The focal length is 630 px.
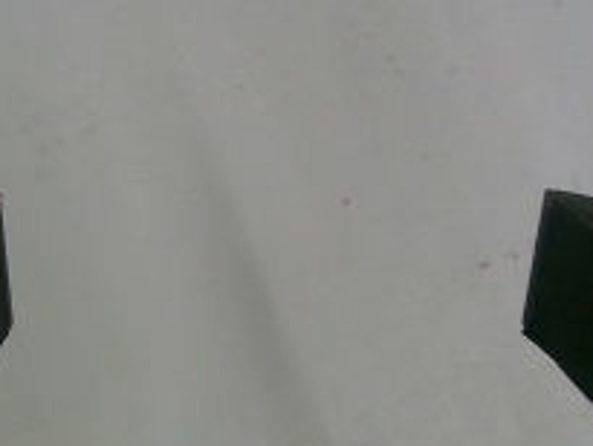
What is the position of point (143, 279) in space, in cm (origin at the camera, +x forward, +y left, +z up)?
(22.9, 5.7, -2.1)

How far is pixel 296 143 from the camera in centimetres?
23.8

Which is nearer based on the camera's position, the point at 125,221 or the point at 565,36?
the point at 125,221

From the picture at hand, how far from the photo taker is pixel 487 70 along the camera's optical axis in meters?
0.250

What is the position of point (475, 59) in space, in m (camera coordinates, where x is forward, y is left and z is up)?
(0.249, -0.067, 0.063)

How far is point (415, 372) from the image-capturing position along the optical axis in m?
0.244

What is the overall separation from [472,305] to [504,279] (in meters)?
0.016

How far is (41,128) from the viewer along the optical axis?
0.734 feet

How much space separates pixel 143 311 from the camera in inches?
9.02

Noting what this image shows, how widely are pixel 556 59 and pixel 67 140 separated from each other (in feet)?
0.621

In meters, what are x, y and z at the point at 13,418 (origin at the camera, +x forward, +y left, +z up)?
(0.222, 0.104, -0.072)

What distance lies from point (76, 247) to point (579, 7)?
0.702 ft

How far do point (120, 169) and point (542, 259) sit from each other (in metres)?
0.165

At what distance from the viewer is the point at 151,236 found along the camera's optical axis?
0.754ft

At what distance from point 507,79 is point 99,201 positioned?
0.162 meters

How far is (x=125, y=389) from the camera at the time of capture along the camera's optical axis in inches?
8.98

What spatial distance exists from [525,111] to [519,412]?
11.2 centimetres

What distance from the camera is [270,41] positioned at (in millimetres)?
237

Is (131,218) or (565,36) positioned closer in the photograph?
(131,218)

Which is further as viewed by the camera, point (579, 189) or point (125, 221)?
point (579, 189)

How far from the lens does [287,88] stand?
0.238m
